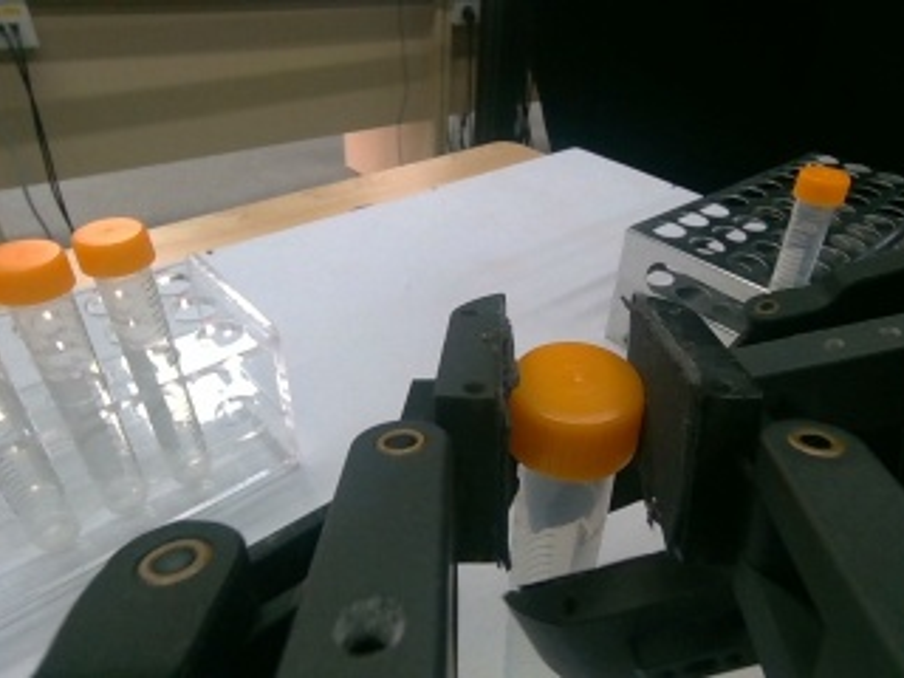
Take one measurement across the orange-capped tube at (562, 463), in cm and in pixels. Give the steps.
Physical size: about 1.6 cm
Edge pixels: (521, 463), (625, 463)
Size in pixels = 625 - 521 = 104 px
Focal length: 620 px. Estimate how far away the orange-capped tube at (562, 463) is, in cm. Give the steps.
Distance = focal length * physical size / size in pixels = 620 * 1.6 / 104 = 9.5 cm
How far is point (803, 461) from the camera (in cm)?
6.7
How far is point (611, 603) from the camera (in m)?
0.09
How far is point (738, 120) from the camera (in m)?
1.11
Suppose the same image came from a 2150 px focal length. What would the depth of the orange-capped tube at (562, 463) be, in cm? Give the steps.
Distance = focal length * physical size / size in pixels = 2150 * 1.6 / 104 = 33.1 cm
